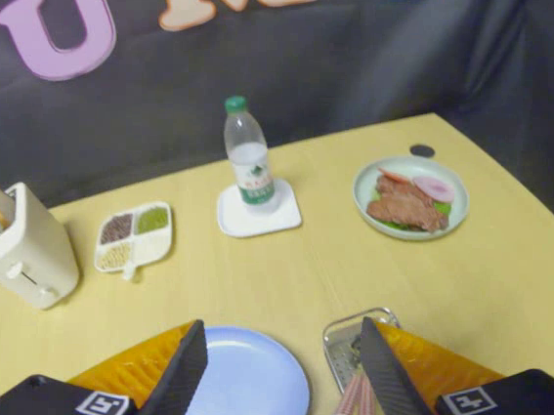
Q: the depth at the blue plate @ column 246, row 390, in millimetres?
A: 336 mm
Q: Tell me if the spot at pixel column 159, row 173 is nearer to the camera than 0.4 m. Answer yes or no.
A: No
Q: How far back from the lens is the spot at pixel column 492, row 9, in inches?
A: 22.4 in
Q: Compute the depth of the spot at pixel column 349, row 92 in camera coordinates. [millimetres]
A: 766 mm
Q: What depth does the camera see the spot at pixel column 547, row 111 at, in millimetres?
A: 678 mm
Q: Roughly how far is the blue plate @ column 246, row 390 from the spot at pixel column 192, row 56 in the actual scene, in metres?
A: 0.724 m
